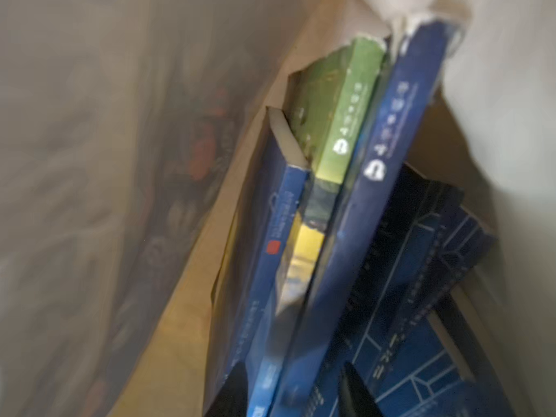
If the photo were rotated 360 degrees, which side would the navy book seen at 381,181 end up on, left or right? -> right
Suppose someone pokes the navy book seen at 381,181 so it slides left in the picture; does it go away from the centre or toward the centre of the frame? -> toward the centre
